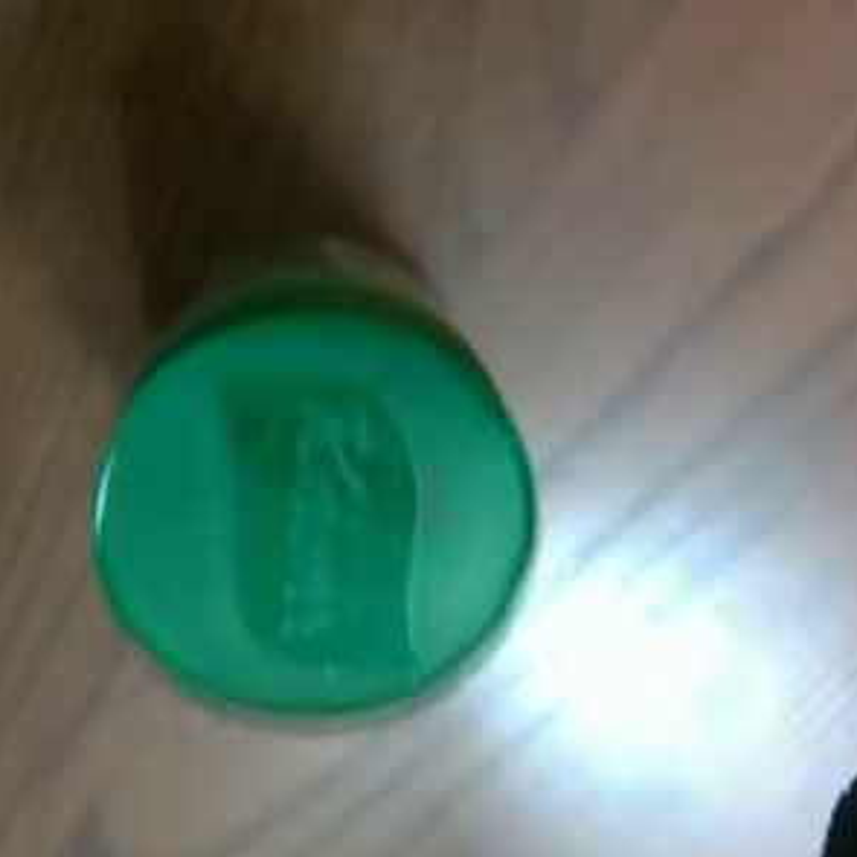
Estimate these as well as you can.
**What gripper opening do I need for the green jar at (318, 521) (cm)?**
6.5 cm

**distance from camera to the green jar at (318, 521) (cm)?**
13.5 cm

